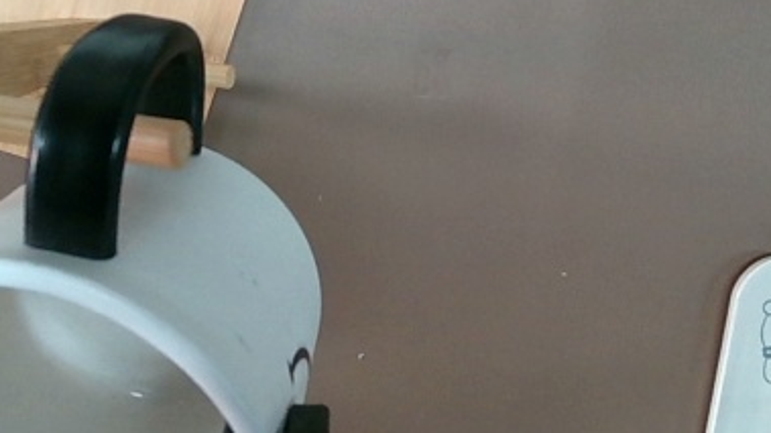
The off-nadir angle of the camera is 17°.
